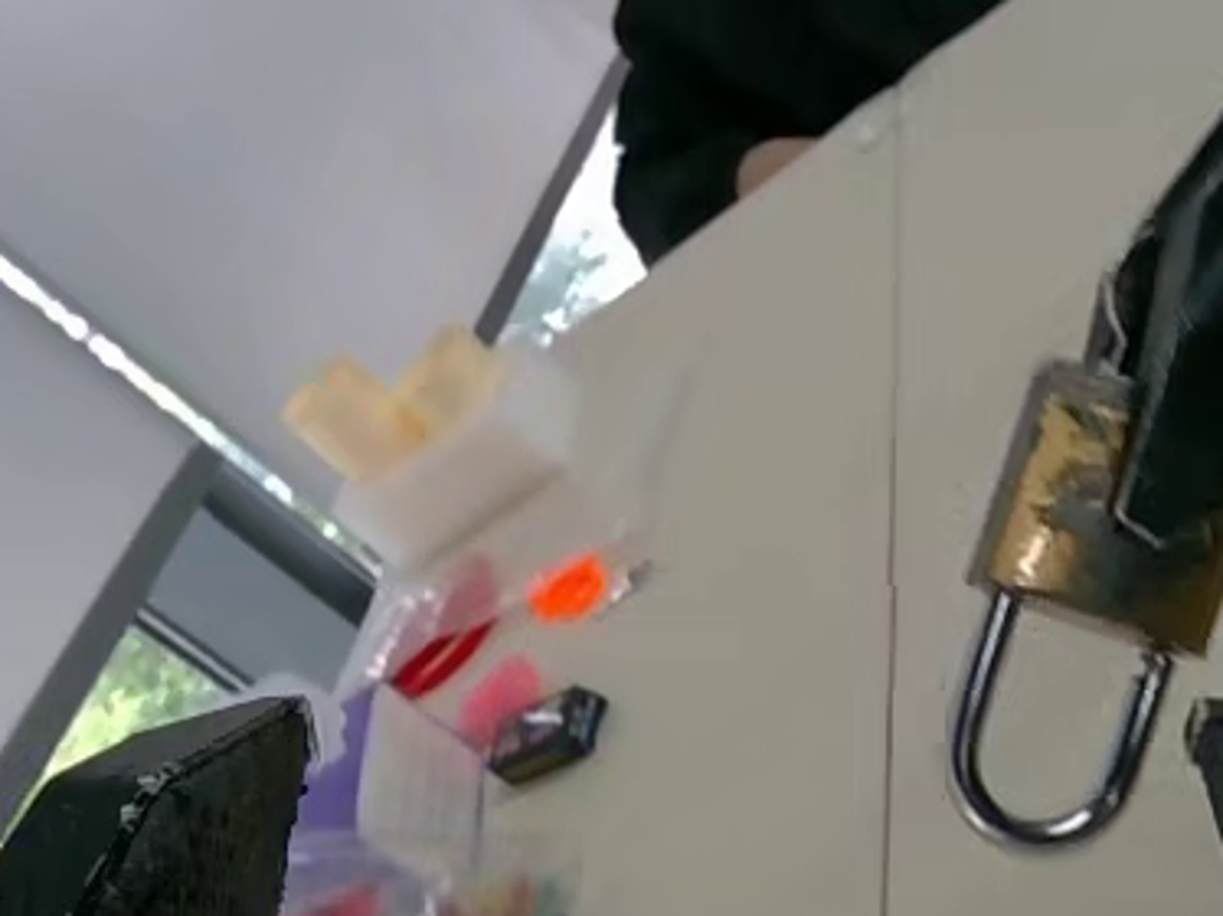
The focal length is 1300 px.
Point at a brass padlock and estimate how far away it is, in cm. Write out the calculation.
Location: (1057, 547)
Opposite edges: (969, 576), (1199, 653)
Apparent span = sqrt((1199 - 969)^2 + (653 - 576)^2) = 243 px
Physical span: about 2.2 cm
Distance = focal length * physical span / apparent span = 1300 * 2.2 / 243 = 11.8 cm
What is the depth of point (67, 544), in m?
0.91
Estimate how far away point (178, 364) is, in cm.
104.8
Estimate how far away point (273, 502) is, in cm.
106.0
